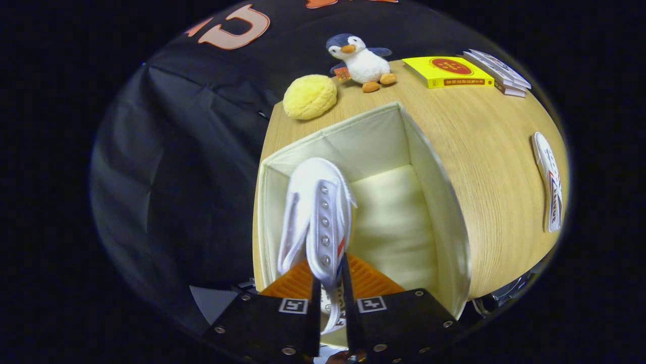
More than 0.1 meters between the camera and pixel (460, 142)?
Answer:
yes
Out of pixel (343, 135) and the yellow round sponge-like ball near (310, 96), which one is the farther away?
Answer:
the yellow round sponge-like ball near (310, 96)
